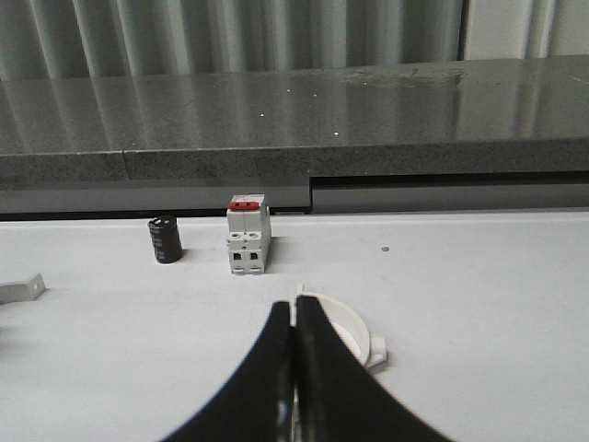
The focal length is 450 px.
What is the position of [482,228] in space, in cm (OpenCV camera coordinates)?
(22.3, 2.2, 53.2)

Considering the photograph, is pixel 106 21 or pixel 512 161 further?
pixel 106 21

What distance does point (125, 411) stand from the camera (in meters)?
0.33

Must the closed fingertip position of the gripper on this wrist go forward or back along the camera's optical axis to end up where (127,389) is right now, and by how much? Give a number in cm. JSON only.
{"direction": "forward", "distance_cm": 22.8}

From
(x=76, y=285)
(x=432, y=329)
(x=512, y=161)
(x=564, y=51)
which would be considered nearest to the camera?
(x=432, y=329)

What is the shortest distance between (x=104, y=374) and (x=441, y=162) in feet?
1.34

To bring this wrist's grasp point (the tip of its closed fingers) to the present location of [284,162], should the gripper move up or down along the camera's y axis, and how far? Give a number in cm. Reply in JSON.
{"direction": "up", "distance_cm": 9.0}

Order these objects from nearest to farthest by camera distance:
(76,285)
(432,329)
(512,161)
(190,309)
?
(432,329), (190,309), (76,285), (512,161)

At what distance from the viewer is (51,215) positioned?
0.63 m

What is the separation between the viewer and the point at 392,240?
52.0cm

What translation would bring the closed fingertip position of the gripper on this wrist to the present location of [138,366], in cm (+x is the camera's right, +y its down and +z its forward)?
(-12.6, 9.3, 25.0)

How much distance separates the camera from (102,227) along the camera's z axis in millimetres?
589

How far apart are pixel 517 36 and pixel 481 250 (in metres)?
0.72

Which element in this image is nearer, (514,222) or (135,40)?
(514,222)

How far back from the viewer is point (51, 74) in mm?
1120

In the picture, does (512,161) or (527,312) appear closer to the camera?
(527,312)

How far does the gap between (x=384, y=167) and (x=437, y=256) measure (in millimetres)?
123

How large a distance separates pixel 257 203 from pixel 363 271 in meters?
0.13

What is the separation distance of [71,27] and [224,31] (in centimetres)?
37.1

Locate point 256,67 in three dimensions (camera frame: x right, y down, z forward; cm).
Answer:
(-8.5, -34.6, 110.3)

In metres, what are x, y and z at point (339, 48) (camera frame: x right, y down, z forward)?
(0.109, -0.370, 1.039)

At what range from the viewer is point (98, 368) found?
0.36 meters

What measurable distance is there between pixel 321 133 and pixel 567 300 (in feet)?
1.07

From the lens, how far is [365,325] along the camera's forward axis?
0.39 meters

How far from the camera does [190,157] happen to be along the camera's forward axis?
1.807ft

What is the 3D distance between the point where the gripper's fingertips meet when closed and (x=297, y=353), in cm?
2.5

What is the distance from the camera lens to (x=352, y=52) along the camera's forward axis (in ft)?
3.44
